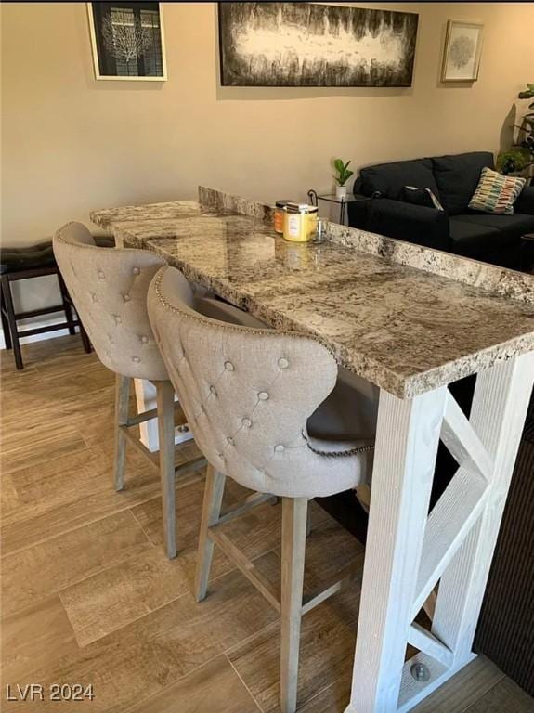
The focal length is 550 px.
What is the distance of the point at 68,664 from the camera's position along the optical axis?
1.51 m

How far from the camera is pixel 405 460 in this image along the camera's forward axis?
96 cm

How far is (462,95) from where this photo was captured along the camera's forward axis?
493 centimetres

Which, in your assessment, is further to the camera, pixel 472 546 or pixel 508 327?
pixel 472 546

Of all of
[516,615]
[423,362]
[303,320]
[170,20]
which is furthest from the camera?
[170,20]

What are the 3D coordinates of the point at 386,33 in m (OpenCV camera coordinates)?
(0.92, -2.47, 4.21)

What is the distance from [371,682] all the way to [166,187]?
3126 millimetres

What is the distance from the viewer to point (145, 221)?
2.04m

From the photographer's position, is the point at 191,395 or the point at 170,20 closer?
the point at 191,395

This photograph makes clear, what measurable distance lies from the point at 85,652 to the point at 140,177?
2.78m

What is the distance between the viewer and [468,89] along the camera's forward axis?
494 cm

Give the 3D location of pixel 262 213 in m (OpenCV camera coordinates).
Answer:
(-0.02, -0.53, 2.05)

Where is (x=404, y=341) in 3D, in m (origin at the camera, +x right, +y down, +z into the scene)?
(0.25, -0.03, 1.00)

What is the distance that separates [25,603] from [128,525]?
16.4 inches

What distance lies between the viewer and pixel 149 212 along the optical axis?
220cm

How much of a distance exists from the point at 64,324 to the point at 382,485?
2769 mm

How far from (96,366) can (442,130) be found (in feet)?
12.3

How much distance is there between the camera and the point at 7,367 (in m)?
3.15

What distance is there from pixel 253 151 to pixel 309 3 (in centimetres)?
105

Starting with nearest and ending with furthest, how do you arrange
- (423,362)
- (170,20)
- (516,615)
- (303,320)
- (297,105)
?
(423,362) → (303,320) → (516,615) → (170,20) → (297,105)

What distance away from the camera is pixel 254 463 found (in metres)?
1.10

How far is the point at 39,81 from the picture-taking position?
302 cm

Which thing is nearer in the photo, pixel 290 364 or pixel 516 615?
pixel 290 364
